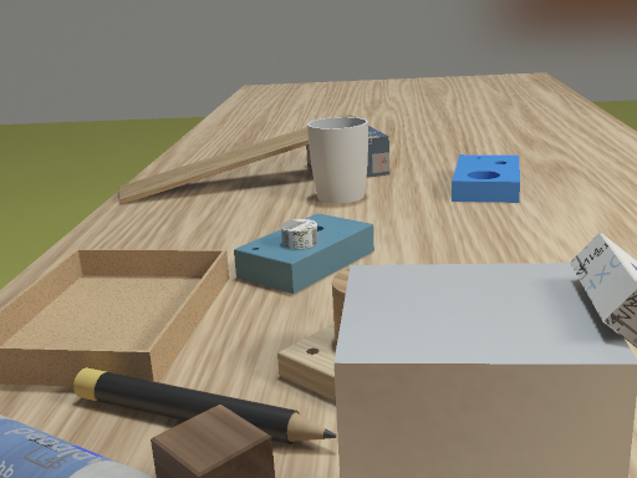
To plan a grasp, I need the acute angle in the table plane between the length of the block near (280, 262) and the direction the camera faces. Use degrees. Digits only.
40
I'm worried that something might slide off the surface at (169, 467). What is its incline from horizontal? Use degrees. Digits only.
90
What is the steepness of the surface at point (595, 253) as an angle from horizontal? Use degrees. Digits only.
50
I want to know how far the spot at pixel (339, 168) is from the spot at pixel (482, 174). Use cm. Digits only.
12.7
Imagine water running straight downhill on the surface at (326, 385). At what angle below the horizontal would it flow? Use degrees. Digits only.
90
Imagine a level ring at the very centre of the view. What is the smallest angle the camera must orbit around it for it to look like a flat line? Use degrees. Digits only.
20
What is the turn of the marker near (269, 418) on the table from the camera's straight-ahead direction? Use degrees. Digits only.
65
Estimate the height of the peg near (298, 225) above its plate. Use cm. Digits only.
1.2
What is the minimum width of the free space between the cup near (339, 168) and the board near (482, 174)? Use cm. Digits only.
7.4
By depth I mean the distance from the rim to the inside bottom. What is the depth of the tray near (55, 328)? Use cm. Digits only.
1.8
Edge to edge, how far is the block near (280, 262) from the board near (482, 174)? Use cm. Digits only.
13.0
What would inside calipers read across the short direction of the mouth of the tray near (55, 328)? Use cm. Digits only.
10.1
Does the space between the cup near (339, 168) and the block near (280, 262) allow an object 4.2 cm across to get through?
Yes.
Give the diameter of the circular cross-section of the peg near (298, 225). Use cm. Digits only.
2.4
